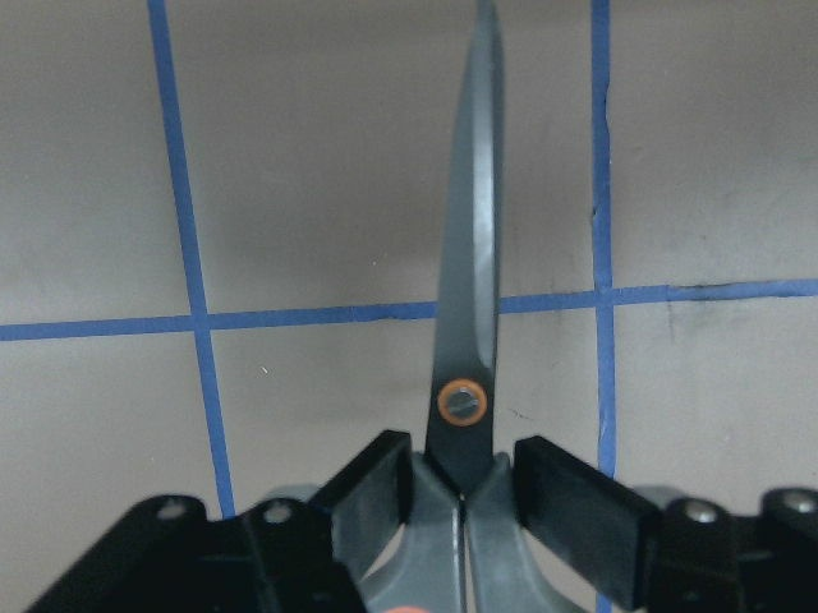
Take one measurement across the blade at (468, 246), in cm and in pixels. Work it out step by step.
True size ≈ 1.4 cm
Edge pixels: (444, 245), (498, 248)
Apparent size = √((498 - 444)² + (248 - 245)²) = 54 px
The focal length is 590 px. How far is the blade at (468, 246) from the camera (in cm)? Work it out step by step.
Distance from the camera = focal length × true size / apparent size = 590 × 1.4 / 54 = 15.3 cm
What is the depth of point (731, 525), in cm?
9.9
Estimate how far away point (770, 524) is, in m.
0.105
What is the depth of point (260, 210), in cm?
33.2
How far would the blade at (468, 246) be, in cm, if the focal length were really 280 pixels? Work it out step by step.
Distance from the camera = focal length × true size / apparent size = 280 × 1.4 / 54 = 7.3 cm
